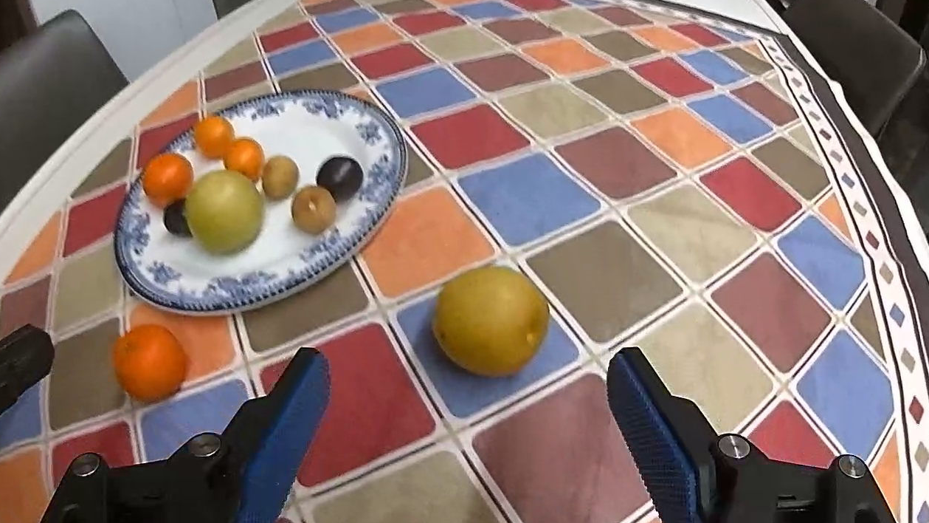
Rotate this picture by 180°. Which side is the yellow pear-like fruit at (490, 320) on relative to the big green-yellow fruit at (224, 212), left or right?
left
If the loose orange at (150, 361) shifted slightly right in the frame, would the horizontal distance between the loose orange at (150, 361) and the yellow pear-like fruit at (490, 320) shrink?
yes
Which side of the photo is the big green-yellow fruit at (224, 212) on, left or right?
left
